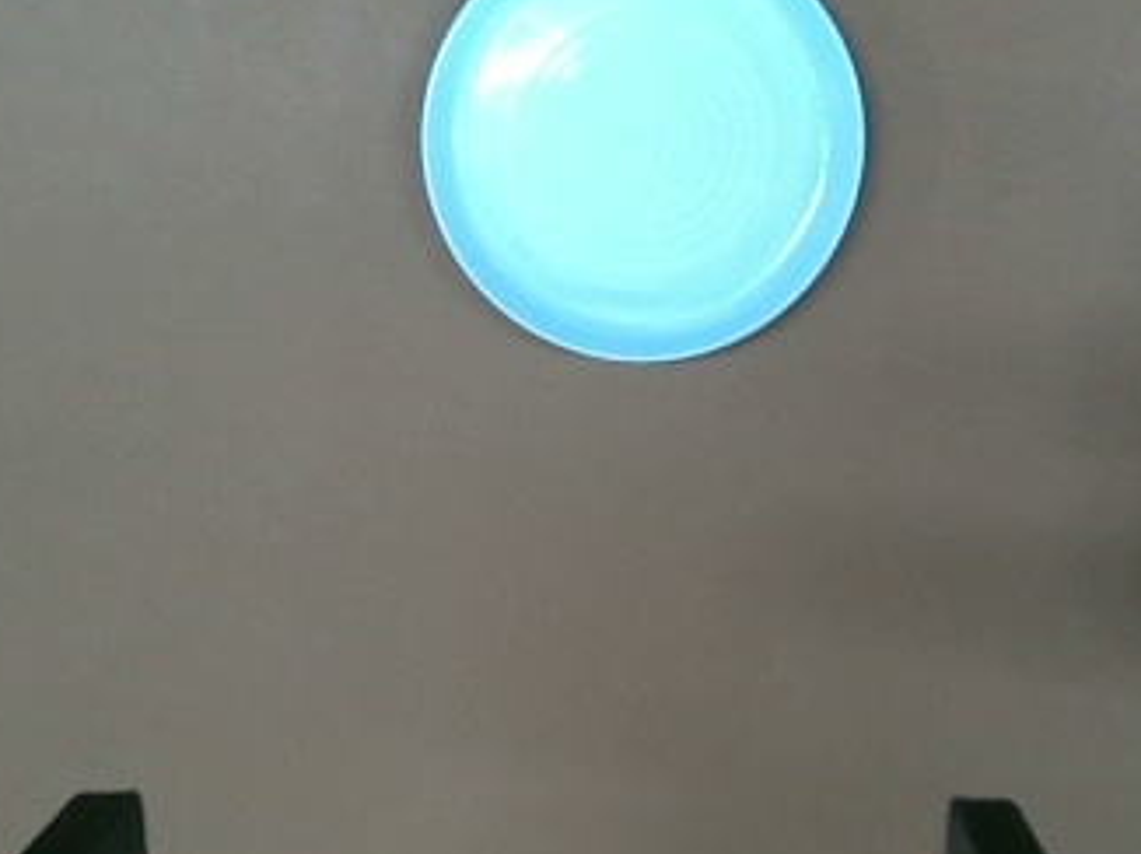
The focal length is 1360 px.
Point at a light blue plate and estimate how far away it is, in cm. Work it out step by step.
Position in the image: (645, 134)
Endpoints: (425, 138), (862, 138)
Apparent size = 862 − 425 = 437 px
Actual size ≈ 18.4 cm
Depth = focal length × actual size / apparent size = 1360 × 18.4 / 437 = 57.3 cm
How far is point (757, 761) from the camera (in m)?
0.626
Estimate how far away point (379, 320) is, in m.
0.605
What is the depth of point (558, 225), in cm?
58.8
